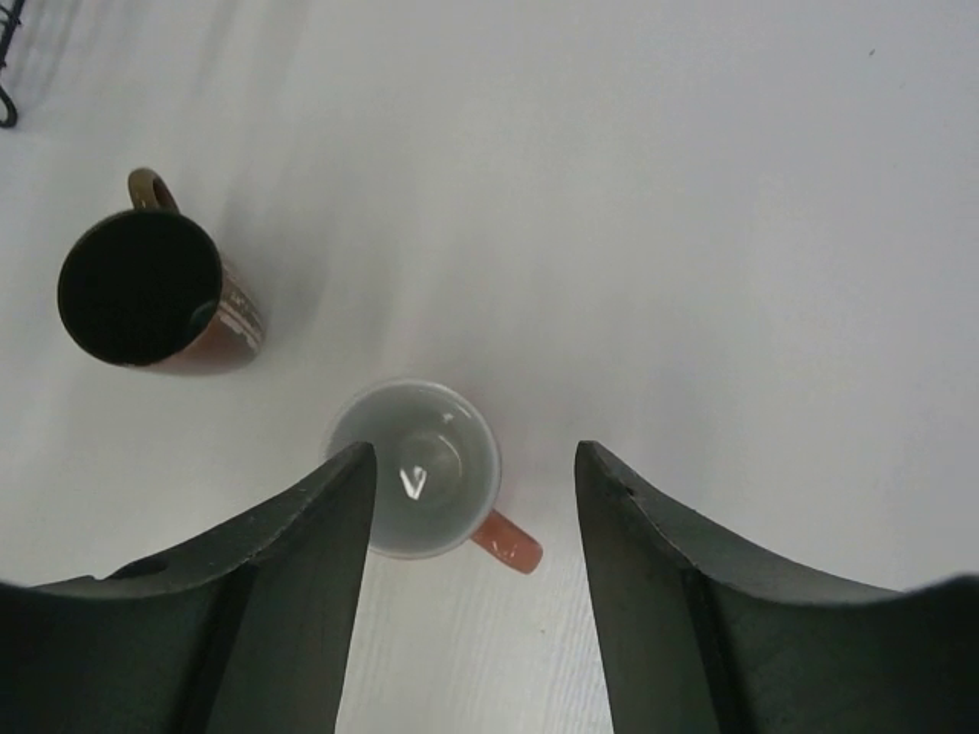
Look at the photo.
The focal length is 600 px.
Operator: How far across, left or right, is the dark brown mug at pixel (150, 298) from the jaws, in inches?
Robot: 6.1 in left
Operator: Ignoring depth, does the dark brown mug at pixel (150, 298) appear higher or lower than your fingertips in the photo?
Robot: Higher
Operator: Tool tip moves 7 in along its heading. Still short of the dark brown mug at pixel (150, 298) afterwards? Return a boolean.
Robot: False
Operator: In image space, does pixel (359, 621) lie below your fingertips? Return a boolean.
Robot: True
